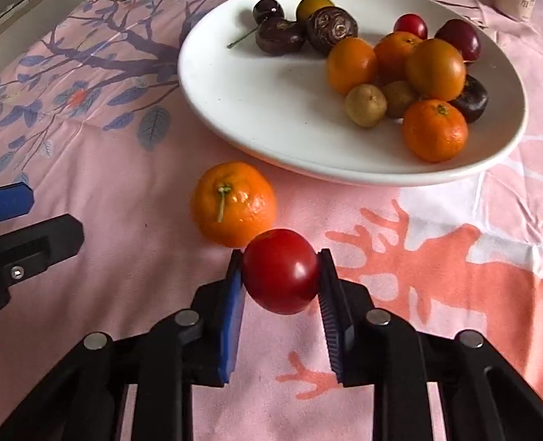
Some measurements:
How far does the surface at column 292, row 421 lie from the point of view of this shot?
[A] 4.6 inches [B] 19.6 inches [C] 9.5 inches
[A]

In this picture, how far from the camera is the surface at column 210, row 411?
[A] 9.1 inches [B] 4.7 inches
[B]

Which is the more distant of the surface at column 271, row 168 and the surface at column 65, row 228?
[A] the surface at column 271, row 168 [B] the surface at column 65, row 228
[A]

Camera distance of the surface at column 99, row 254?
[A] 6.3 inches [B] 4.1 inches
[A]

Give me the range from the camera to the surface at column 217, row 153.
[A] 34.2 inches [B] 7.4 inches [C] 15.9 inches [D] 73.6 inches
[B]

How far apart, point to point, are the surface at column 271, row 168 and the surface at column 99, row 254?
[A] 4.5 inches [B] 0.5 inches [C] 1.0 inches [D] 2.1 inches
[A]

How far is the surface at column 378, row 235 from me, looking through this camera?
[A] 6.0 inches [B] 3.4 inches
[A]

